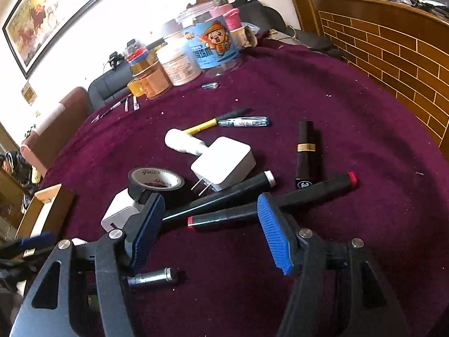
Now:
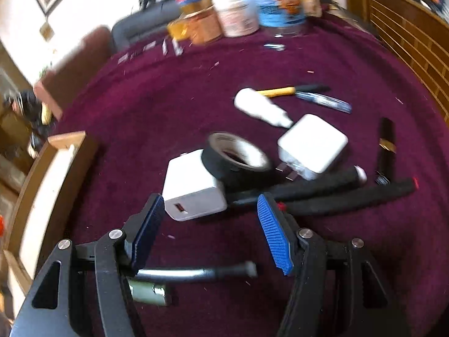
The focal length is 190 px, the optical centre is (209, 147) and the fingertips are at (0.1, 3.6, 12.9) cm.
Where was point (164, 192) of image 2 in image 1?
[104, 217]
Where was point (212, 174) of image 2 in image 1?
[133, 198]
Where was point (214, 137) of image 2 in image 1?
[137, 171]
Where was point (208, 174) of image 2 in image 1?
[131, 199]
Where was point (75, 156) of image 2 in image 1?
[52, 204]
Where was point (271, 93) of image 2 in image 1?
[197, 128]
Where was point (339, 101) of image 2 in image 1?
[257, 117]
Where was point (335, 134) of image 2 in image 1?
[241, 148]
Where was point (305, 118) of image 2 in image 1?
[216, 141]
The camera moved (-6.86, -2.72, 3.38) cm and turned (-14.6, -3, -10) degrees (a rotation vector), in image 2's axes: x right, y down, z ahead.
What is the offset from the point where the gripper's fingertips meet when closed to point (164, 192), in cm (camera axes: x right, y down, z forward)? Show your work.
In image 1: (104, 217)
Lens distortion: too large to triangulate
Estimated depth ≈ 14.4 cm
Right of the camera ≈ -3.6 cm
Down from the camera ≈ 3.6 cm
Offset = (right, down, depth) - fingertips = (-3.6, 3.6, 14.4) - (0.1, 3.6, 12.9) = (-3.7, 0.0, 1.5) cm
Between the fingers? maybe
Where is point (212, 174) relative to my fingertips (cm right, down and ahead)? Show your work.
In image 1: (133, 198)
Lens distortion: too large to triangulate
Estimated depth ≈ 13.8 cm
Right of the camera = (x - centre x) · depth / focal length = (212 - 209) · 13.8 / 190 = 0.2 cm
Down from the camera = (y - centre y) · depth / focal length = (174 - 147) · 13.8 / 190 = 2.0 cm
Offset = (right, down, depth) - fingertips = (0.2, 2.0, 13.8) - (0.1, 3.6, 12.9) = (0.1, -1.6, 0.9) cm
Between the fingers? maybe
